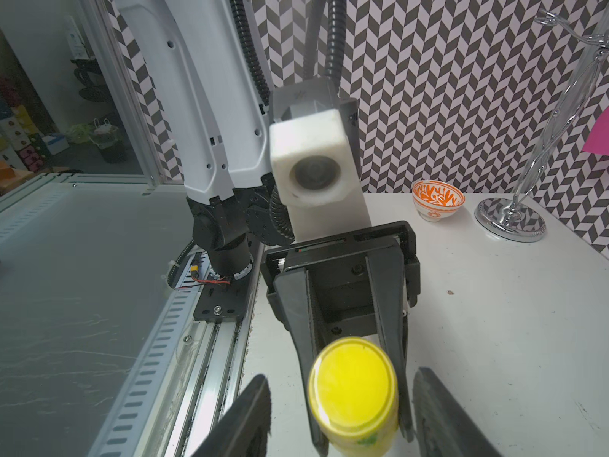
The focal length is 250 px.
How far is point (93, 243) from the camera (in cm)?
47.5
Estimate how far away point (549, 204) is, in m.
0.68
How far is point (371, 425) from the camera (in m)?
0.08
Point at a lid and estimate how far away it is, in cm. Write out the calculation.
Location: (352, 383)
Endpoints: (308, 386), (396, 386)
Apparent span = 396 - 308 = 88 px
True span ≈ 3.1 cm
Distance = focal length × true span / apparent span = 250 × 3.1 / 88 = 8.8 cm
